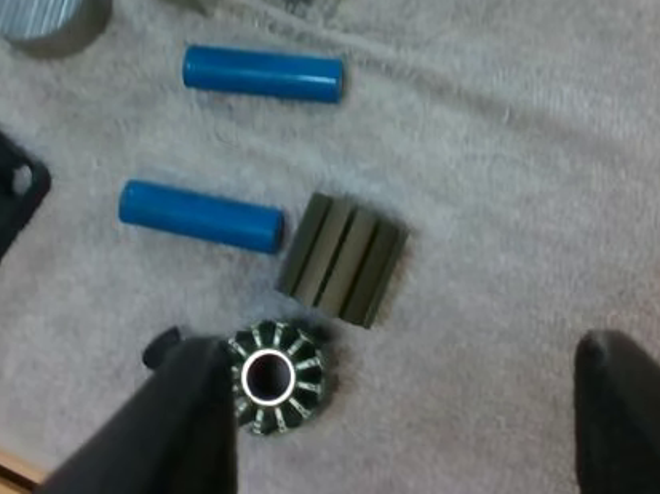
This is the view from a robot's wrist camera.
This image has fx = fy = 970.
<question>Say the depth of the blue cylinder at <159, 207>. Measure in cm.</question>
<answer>38.7 cm.</answer>
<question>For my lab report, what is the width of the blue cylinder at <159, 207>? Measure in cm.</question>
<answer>1.7 cm.</answer>
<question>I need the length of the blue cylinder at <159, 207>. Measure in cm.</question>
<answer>6.6 cm.</answer>
